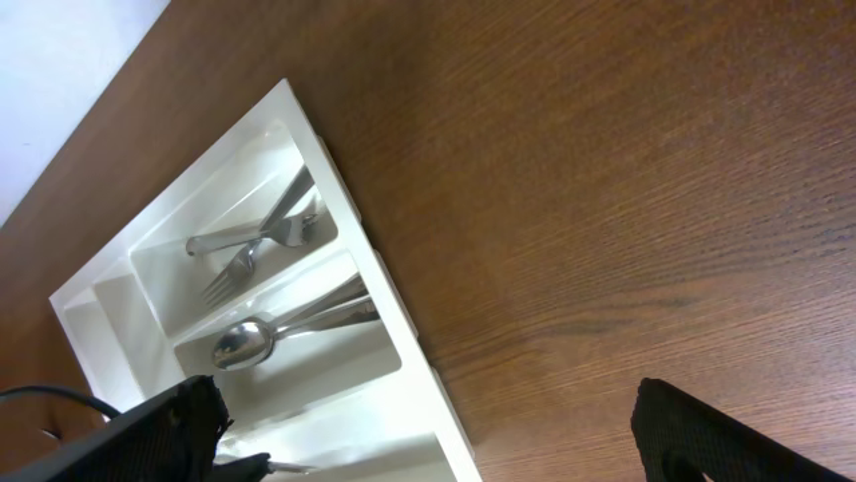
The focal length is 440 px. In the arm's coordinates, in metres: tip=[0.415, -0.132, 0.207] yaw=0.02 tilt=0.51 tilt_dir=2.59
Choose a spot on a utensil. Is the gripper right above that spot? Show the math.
Utensil: pixel (248, 340)
Where the gripper would land: (563, 245)
Offset right in the picture ≈ -0.274 m
Offset up in the picture ≈ -0.109 m
Picture right, in the arm's axes = (cos(yaw), sin(yaw)) = (cos(0.02), sin(0.02)) = (1.000, 0.020)
Picture up, in the arm's axes = (-sin(yaw), cos(yaw)) = (-0.020, 1.000)
Move = offset right × picture right + offset up × picture up = -0.274 × (1.000, 0.020) + (-0.109) × (-0.020, 1.000) = (-0.272, -0.114) m
Target = tip + move = (0.415, -0.132) + (-0.272, -0.114) = (0.143, -0.246) m
Length of the move = √((-0.272)² + (-0.114)²) = 0.295 m
Lined up (within 0.02 m)? 0.295 ≥ 0.02, so no
